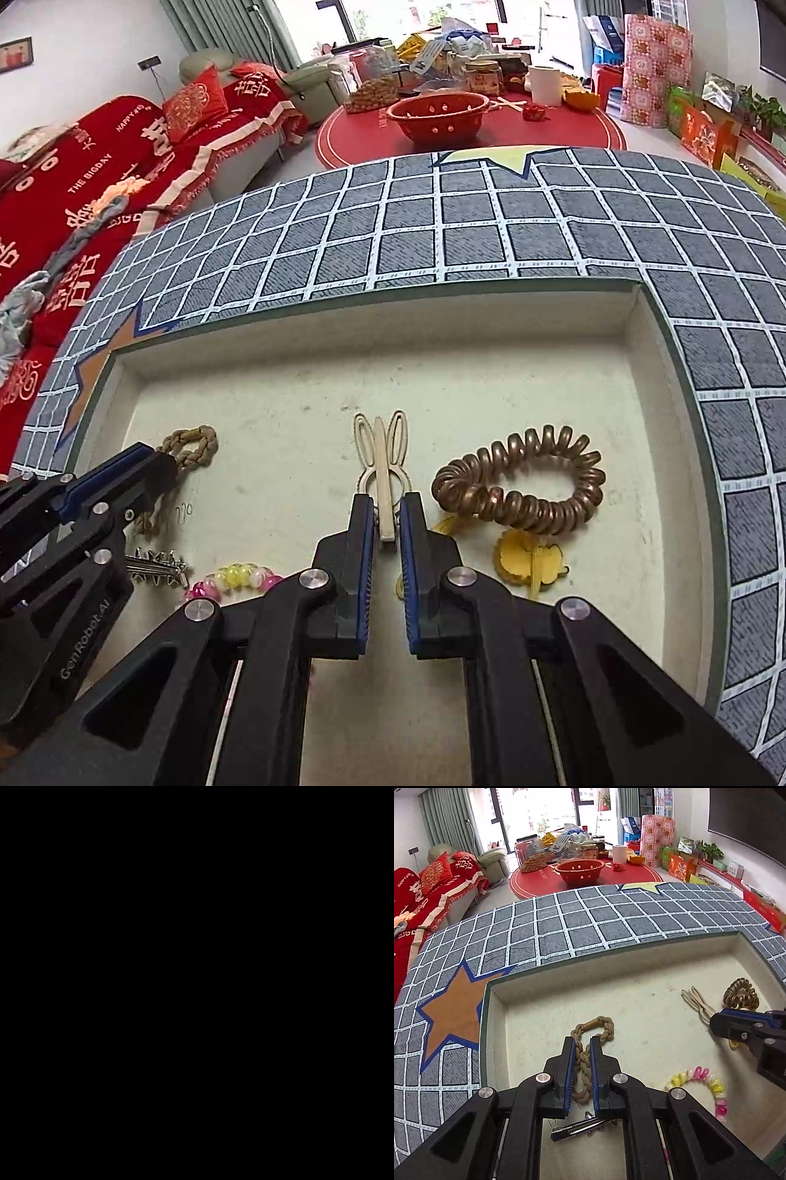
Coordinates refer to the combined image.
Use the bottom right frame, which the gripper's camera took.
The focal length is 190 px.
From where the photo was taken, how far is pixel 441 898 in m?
0.901

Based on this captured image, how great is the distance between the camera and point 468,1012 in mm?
165

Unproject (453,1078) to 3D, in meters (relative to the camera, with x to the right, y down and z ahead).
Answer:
(-0.125, 0.085, 0.120)

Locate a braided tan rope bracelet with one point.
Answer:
(606, 1025)

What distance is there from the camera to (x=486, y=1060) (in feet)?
0.344

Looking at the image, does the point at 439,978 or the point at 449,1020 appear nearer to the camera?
the point at 449,1020

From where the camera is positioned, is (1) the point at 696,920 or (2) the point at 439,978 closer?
(2) the point at 439,978

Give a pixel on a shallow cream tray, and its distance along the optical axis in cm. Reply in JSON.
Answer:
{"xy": [551, 975], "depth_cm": 15.3}

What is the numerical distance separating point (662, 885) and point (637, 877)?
411 millimetres

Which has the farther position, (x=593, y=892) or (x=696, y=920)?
(x=593, y=892)

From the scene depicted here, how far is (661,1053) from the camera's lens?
12.6 centimetres

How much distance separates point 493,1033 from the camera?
126 mm

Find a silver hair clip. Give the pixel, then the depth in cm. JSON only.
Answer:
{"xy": [578, 1127], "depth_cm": 9.1}

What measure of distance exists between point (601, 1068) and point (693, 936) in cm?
15.8

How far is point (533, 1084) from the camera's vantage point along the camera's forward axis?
2.64 inches

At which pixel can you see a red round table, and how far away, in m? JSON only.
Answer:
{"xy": [541, 882], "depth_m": 0.688}

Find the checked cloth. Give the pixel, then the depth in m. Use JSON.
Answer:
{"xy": [581, 921], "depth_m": 0.247}

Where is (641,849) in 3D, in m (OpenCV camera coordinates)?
(0.671, -1.735, 1.875)

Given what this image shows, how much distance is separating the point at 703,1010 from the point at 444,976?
0.316 meters

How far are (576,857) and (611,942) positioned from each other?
91.9 cm

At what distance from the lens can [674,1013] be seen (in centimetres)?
14.7

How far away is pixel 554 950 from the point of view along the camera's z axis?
8.32 inches
